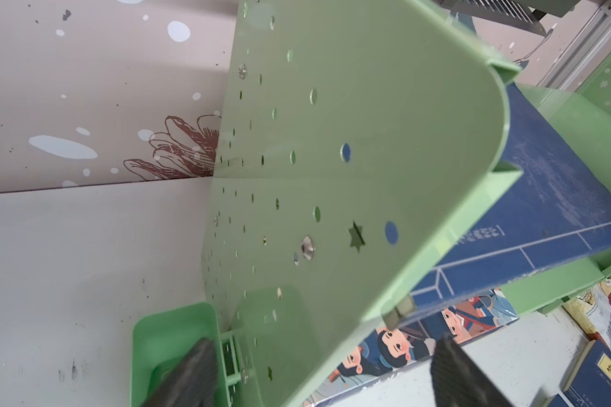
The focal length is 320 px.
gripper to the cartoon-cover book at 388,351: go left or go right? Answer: Right
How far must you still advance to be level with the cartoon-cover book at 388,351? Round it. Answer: ~0.09 meters
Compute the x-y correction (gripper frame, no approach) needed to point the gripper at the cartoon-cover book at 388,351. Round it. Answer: 0.05 meters right, then 0.13 meters down
